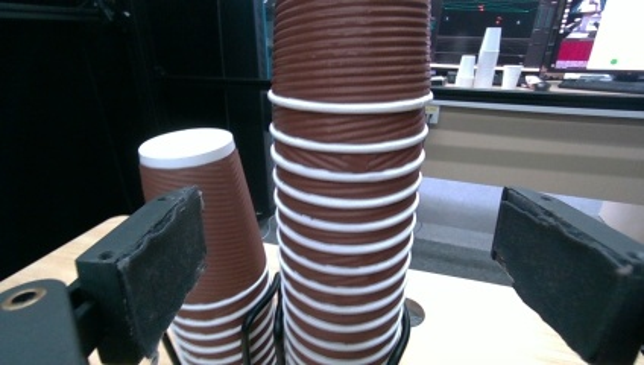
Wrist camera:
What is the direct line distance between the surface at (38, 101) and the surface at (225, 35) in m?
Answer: 0.71 metres
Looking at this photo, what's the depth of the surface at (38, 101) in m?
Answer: 1.06 metres
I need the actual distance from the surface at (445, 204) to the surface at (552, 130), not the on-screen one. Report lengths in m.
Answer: 0.75 metres
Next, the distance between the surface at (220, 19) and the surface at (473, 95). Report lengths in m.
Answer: 1.02 metres
